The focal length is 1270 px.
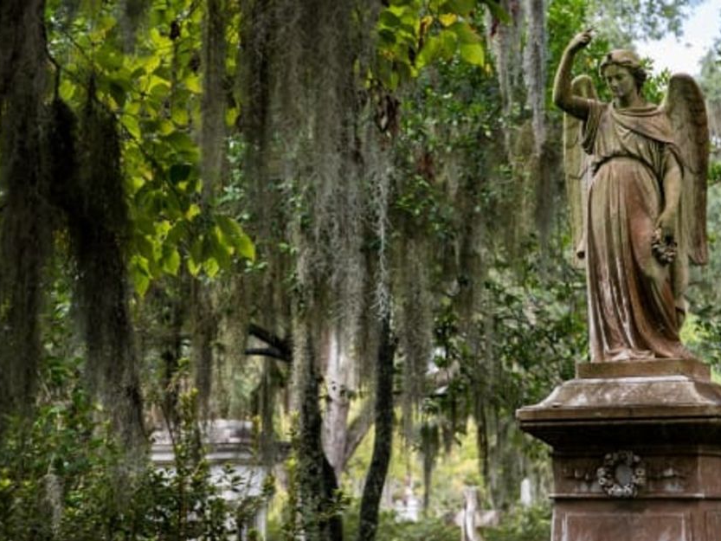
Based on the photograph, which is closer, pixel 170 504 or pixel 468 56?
pixel 468 56

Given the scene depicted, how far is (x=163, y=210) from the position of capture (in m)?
6.56

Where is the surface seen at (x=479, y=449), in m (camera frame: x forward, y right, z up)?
(12.63, 1.18, -1.78)

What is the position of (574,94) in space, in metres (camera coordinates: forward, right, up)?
(6.53, 1.10, 0.90)

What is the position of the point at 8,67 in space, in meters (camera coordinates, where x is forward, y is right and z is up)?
(4.15, -1.15, 0.66)

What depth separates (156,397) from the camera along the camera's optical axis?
9.23 metres

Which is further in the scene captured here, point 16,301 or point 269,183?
point 269,183

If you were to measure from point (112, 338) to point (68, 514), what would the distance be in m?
3.38

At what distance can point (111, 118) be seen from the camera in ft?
15.3

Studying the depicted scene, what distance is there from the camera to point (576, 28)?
11.7 metres

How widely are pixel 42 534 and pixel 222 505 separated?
1169mm

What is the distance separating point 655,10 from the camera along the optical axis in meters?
19.3

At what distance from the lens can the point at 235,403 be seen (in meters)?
12.4

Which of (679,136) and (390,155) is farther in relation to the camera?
(390,155)

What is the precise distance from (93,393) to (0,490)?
308 cm

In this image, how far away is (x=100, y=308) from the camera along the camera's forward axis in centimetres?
440

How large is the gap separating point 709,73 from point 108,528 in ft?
57.6

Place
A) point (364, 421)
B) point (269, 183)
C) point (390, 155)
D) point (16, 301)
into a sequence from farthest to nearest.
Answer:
point (364, 421)
point (390, 155)
point (269, 183)
point (16, 301)

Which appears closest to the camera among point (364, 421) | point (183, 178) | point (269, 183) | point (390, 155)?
point (269, 183)

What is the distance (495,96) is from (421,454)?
5.49 meters

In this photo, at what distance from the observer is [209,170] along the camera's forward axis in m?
4.72

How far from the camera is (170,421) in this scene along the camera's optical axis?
33.7ft

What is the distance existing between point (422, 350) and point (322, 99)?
5990 millimetres
